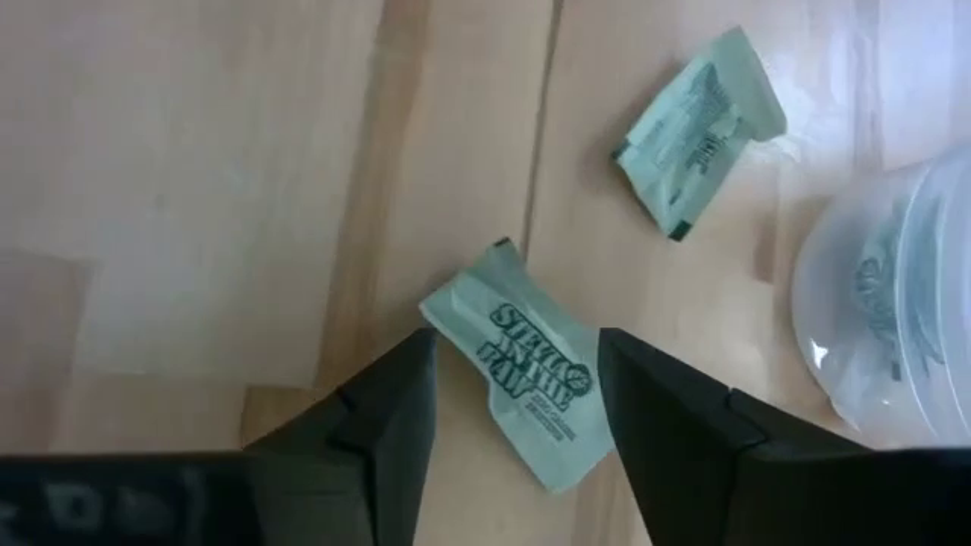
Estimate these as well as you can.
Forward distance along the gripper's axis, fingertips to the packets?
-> 0.6 centimeters
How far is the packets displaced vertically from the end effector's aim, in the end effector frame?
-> 0.6 centimeters down
